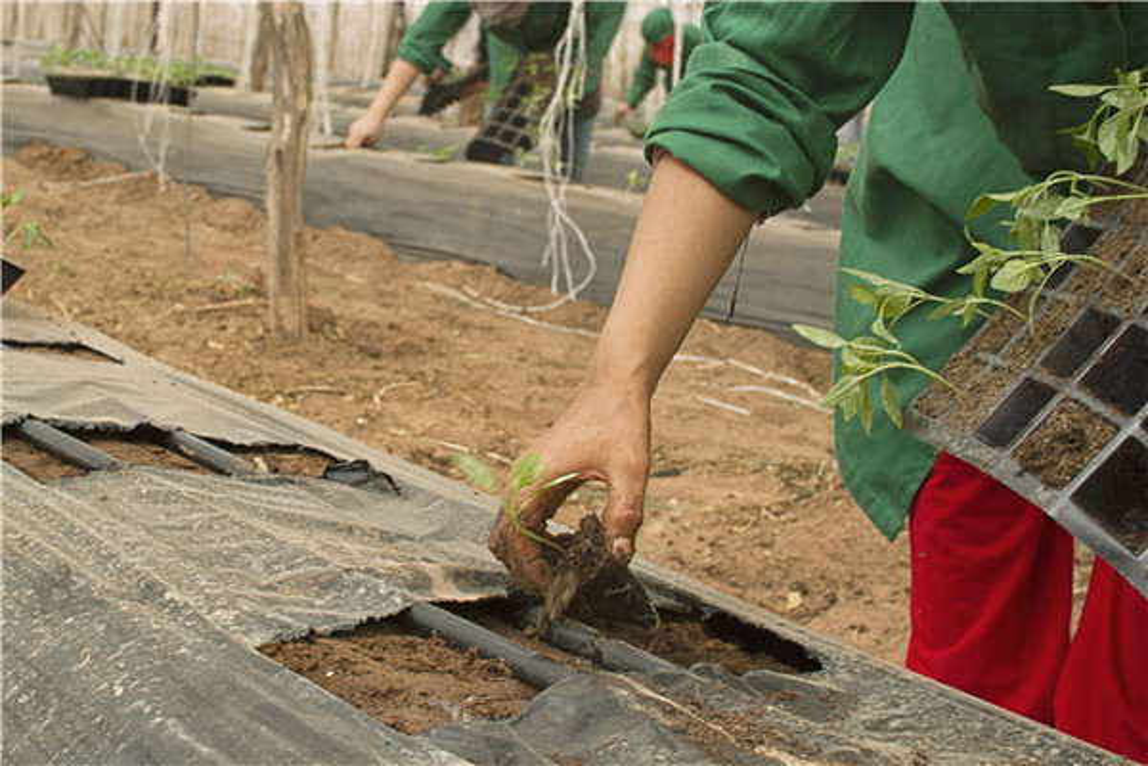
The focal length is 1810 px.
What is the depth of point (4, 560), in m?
1.468
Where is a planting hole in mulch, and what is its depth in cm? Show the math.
Pixel: (488, 684)
Edges: (259, 650), (814, 657)
Size in pixels = √((814 − 259)² + (657 − 650)²) = 555 px
Physical size ≈ 42.9 cm
Distance = focal length × physical size ÷ size in pixels = 1810 × 42.9 ÷ 555 = 139.9 cm
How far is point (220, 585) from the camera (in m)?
1.457
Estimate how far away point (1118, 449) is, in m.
1.230
